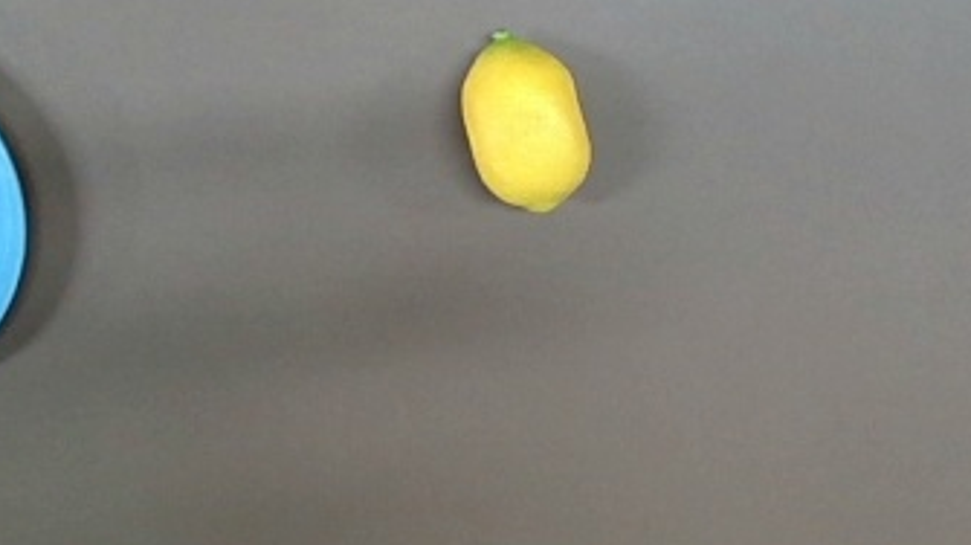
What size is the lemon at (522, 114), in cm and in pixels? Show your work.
True span: about 9.3 cm
Edge pixels: (502, 34), (547, 211)
Span in pixels = sqrt((547 - 502)^2 + (211 - 34)^2) = 183 px
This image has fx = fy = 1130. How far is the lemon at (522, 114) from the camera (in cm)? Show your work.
Depth = focal length * true span / span in pixels = 1130 * 9.3 / 183 = 57.4 cm
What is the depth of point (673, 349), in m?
0.63
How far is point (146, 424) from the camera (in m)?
0.64
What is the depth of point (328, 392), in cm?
63.6
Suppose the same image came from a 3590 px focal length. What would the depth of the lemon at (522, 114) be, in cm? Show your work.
Depth = focal length * true span / span in pixels = 3590 * 9.3 / 183 = 182.4 cm
